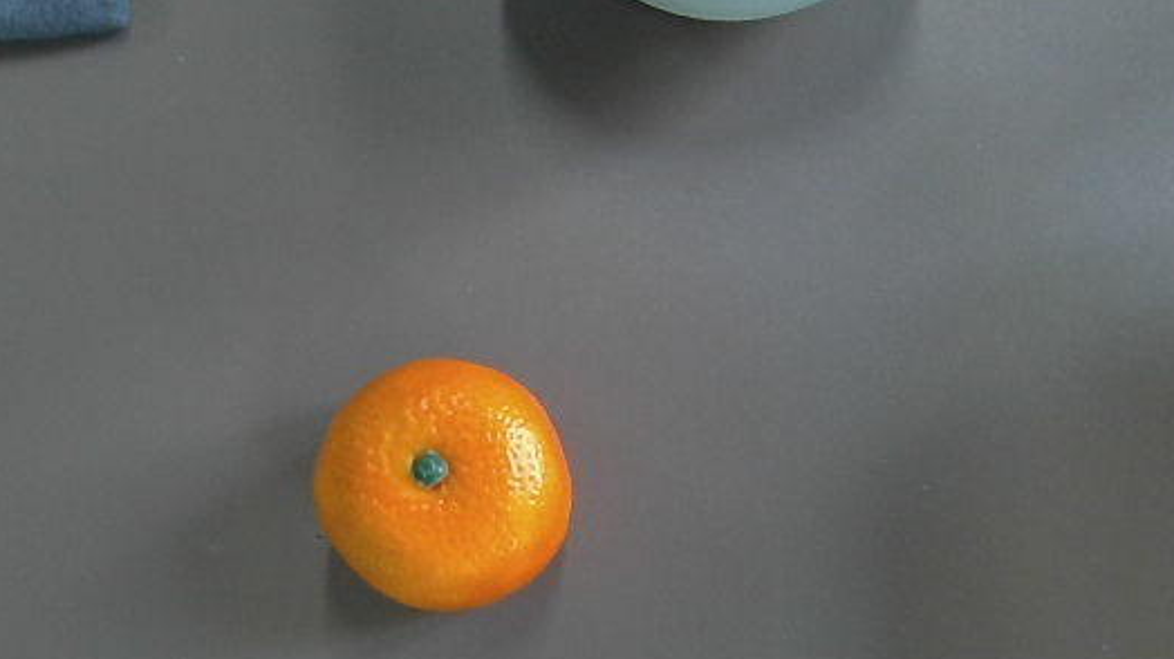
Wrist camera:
What's the orange at column 442, row 467's width?
[A] 0.014 metres
[B] 0.041 metres
[C] 0.069 metres
[D] 0.024 metres
C
What's the distance from my viewpoint to the orange at column 442, row 467?
[A] 0.271 metres
[B] 0.461 metres
[C] 0.160 metres
[D] 0.783 metres
A
